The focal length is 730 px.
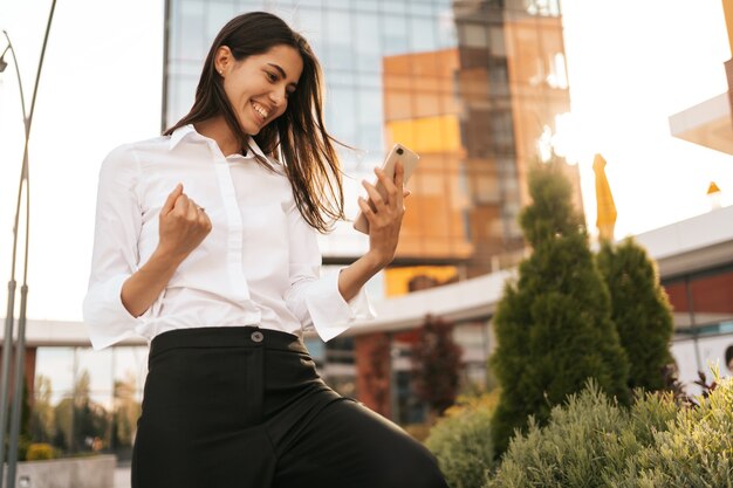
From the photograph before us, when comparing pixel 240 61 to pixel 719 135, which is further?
pixel 719 135

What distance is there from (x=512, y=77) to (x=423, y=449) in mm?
29584

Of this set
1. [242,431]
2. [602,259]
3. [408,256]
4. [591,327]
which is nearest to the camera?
[242,431]

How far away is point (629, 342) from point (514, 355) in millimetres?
2089

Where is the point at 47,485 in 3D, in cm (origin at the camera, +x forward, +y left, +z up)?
(1723, 758, -573)

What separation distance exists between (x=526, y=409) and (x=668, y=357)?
7.87 feet

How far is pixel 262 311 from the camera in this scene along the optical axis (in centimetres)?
185

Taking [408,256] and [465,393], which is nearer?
[465,393]

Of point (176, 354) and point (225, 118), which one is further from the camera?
point (225, 118)

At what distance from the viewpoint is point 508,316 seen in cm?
689

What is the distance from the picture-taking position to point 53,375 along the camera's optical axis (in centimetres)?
2544

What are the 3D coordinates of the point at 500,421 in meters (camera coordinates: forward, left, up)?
(6.59, -1.22, -1.62)

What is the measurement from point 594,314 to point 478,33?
25.0 meters

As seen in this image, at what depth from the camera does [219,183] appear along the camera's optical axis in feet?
6.65

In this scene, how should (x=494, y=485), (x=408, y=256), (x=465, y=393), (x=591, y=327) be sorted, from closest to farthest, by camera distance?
1. (x=494, y=485)
2. (x=591, y=327)
3. (x=465, y=393)
4. (x=408, y=256)

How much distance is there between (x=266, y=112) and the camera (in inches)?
79.9

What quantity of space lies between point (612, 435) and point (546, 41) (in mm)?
28959

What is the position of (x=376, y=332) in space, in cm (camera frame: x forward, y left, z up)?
(2414, -33, -296)

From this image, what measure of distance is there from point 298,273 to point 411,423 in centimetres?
2246

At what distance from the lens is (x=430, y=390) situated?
19344 mm

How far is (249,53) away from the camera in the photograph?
81.4 inches

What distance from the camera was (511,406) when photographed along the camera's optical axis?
21.2 ft

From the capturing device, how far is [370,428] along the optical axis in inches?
63.8
